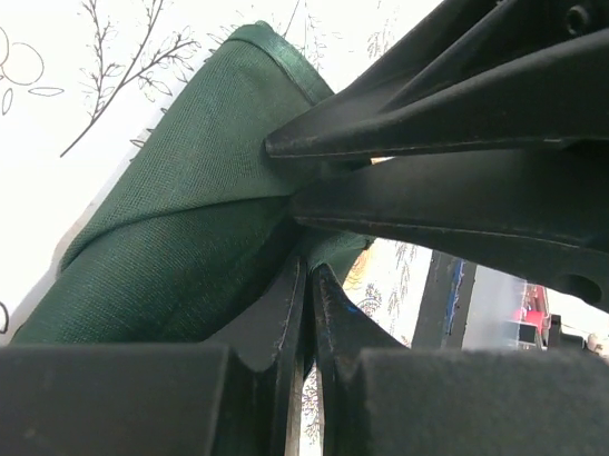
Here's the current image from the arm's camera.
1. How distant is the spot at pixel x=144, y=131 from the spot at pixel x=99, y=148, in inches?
0.5 in or so.
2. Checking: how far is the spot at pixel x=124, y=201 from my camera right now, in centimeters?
10.2 cm.
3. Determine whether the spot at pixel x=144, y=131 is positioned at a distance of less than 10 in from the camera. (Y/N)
Y
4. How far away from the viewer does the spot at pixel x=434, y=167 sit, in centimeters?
Close to 12.0 cm.
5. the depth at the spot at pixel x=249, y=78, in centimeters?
Around 12.6 cm.
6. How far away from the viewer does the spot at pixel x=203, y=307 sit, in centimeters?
Looks like 11.6 cm.
